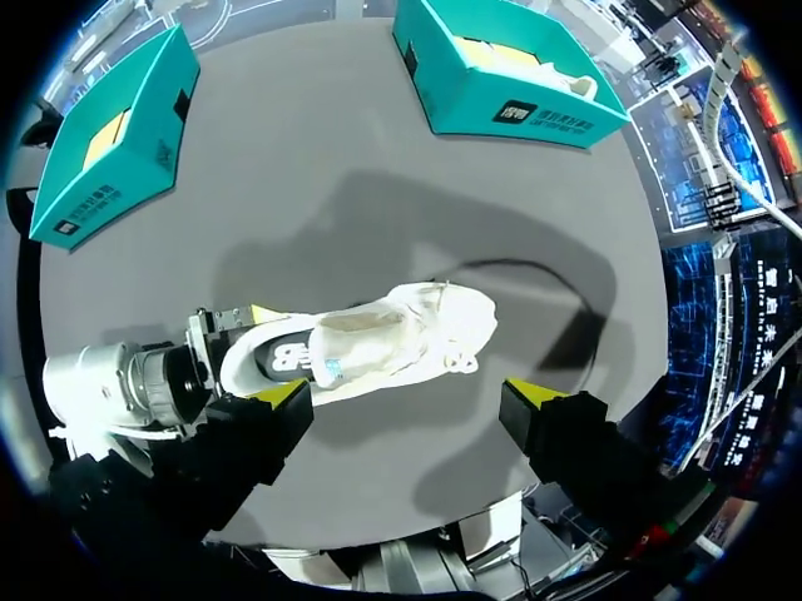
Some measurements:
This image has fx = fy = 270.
Wider than 3 inches? I mean the white tongue. Answer: yes
How far does the dark insole lie from the point of view of this shot? Measure in inches. No need to be exact. Write numbers in words. Answer: ten inches
